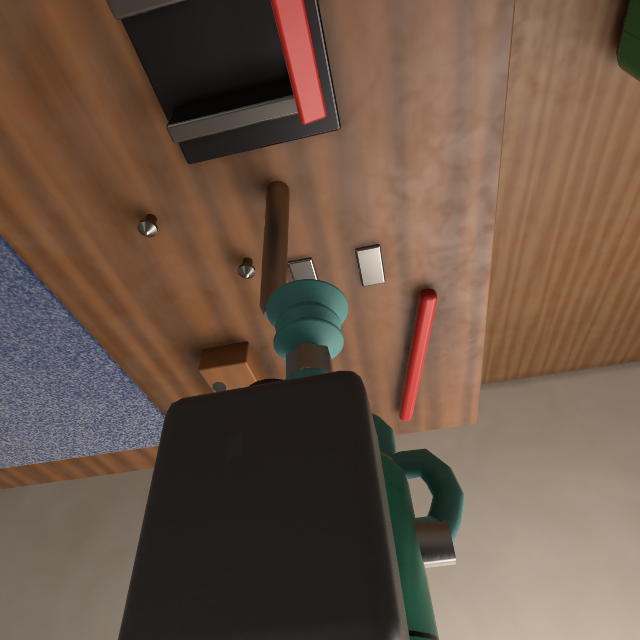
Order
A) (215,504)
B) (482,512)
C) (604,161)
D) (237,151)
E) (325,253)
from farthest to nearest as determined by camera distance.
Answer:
(482,512)
(604,161)
(325,253)
(237,151)
(215,504)

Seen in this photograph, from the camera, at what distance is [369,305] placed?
584mm

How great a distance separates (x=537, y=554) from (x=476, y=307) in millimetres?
1399

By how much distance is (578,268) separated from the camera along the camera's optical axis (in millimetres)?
1551

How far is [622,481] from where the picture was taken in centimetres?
166.1

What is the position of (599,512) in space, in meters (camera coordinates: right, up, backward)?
(1.011, -0.697, -1.610)

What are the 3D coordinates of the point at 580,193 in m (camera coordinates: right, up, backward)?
(0.780, 0.379, -1.331)

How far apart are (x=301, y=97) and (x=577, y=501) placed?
72.69 inches

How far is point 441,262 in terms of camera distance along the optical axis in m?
0.535

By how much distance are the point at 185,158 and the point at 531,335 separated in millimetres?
1717

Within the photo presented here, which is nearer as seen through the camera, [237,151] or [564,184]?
[237,151]

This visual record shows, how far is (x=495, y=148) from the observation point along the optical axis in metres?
0.432

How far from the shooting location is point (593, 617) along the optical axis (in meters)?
1.419

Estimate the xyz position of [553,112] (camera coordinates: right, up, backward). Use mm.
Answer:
(605, 537, -1152)

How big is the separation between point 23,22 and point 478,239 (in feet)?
1.524

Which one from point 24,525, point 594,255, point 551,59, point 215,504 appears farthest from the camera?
point 24,525

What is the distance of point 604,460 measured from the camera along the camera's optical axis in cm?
172.3

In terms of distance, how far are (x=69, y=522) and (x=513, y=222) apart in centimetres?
223.2

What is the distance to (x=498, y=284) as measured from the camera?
62.71 inches

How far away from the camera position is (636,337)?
1844mm

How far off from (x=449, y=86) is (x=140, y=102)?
10.64 inches

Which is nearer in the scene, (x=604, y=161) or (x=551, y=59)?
(x=551, y=59)

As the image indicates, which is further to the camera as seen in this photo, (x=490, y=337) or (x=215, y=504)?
(x=490, y=337)
